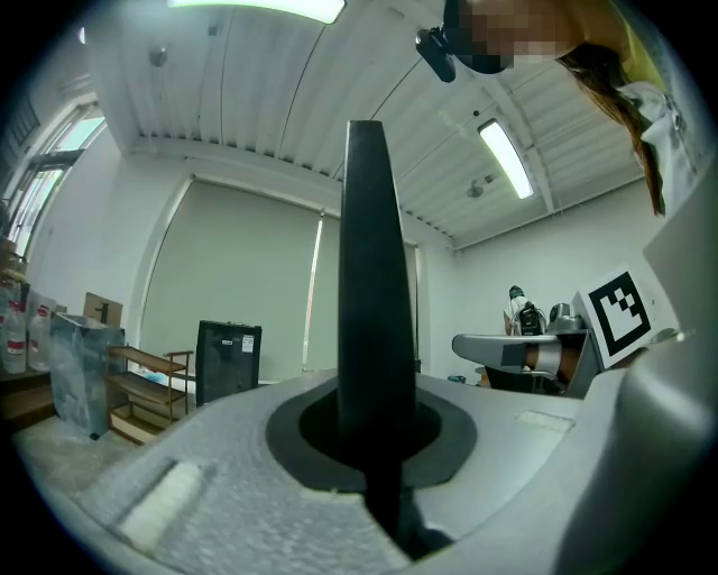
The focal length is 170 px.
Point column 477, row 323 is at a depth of 2616 mm.
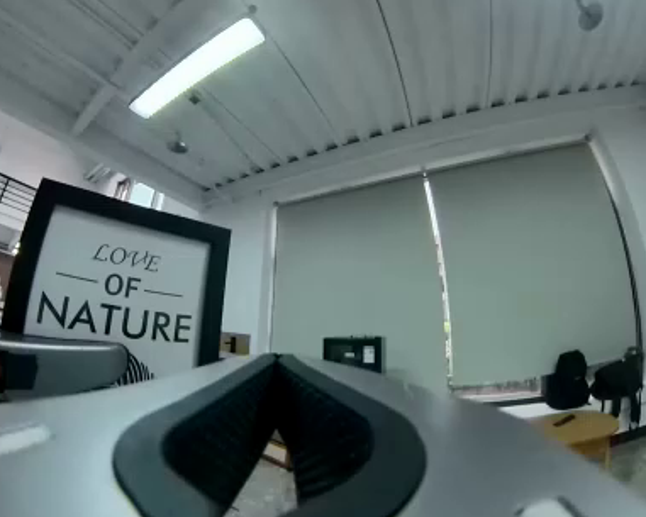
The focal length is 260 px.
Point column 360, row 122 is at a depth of 2226 mm.
